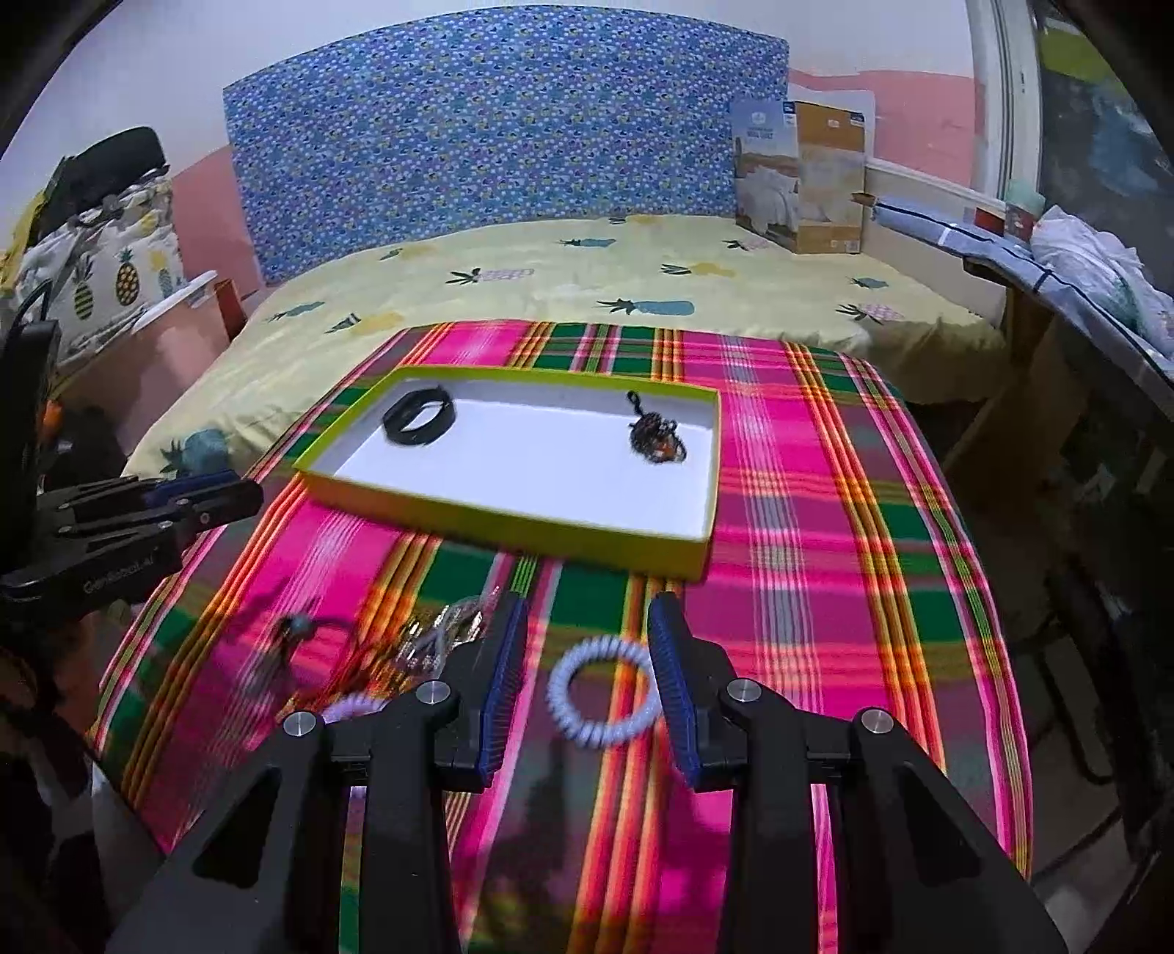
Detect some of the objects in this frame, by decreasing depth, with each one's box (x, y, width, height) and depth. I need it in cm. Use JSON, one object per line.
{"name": "cardboard box", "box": [732, 100, 134, 153], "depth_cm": 95.6}
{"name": "bed", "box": [128, 214, 879, 262], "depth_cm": 90.7}
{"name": "black wristband", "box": [382, 387, 74, 58], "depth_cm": 35.6}
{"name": "yellow shallow box", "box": [294, 365, 427, 215], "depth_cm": 31.4}
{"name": "dark beaded bracelet", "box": [627, 390, 60, 74], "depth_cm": 30.6}
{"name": "light blue coiled ring", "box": [546, 635, 115, 114], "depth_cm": 17.5}

